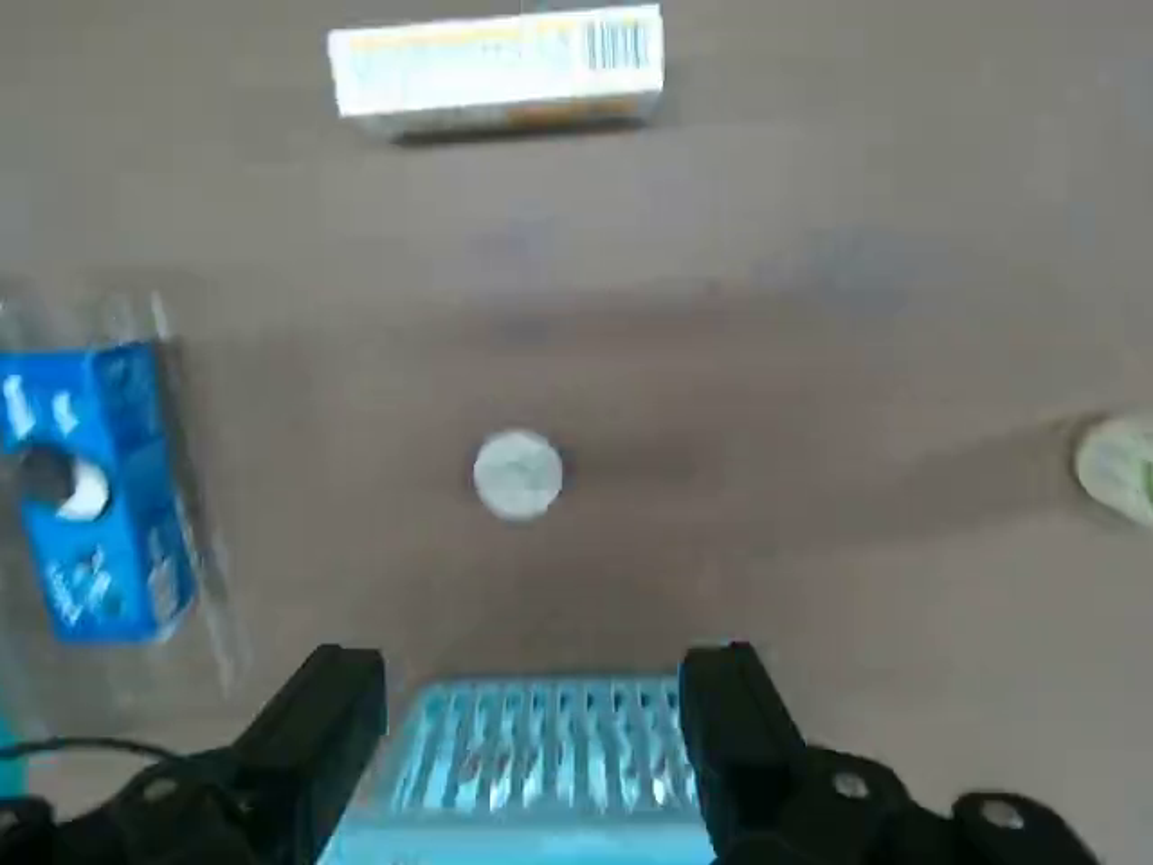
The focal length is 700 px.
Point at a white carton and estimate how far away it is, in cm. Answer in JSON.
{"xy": [496, 67], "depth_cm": 32.7}
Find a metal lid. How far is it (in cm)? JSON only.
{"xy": [517, 474], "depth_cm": 47.5}
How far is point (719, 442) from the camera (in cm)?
48.0
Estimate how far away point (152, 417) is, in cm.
42.9
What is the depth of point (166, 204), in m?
0.433
